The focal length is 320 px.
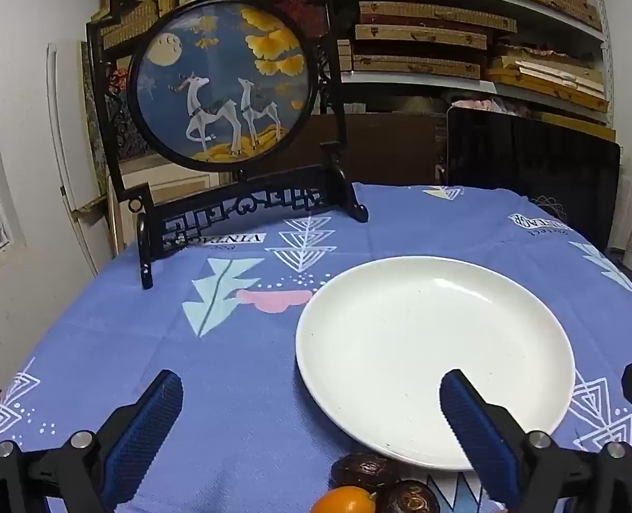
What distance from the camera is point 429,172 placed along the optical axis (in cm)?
120.6

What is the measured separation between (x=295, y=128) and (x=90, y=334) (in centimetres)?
43.8

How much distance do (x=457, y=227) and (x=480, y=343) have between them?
0.28 meters

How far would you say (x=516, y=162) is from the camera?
41.57 inches

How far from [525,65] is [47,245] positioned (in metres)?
2.12

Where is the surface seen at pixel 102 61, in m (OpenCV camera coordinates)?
(-0.302, -0.292, 0.314)

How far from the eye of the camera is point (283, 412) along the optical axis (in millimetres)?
228

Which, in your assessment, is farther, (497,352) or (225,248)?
(225,248)

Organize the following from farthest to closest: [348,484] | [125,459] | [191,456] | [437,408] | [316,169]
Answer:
[316,169] > [437,408] > [191,456] > [348,484] > [125,459]

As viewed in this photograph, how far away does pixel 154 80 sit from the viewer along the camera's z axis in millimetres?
371

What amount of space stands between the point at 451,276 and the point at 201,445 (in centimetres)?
31.0

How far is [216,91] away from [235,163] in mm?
122

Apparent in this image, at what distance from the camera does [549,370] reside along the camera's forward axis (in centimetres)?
21.2

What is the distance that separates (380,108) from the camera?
119.4cm

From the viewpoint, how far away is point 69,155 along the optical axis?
1035mm

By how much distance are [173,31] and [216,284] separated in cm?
38.9

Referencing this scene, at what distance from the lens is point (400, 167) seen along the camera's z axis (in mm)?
1212

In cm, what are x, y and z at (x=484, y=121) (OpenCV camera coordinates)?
(64.5, -53.5, 101.7)

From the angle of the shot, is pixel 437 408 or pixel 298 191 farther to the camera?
pixel 298 191

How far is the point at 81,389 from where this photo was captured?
9.30 inches

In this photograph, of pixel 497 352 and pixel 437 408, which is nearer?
pixel 437 408

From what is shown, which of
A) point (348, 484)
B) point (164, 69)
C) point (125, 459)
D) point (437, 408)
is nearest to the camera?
point (125, 459)

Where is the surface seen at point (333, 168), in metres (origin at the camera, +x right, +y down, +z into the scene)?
(0.032, -0.161, 0.564)
